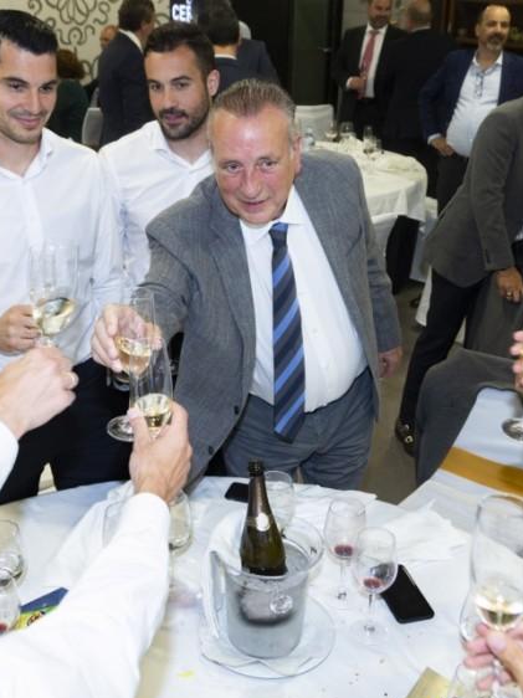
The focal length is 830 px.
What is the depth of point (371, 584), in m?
1.656
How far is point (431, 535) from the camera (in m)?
1.961
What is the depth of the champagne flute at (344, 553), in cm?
175.3
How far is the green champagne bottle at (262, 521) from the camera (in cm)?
176.7
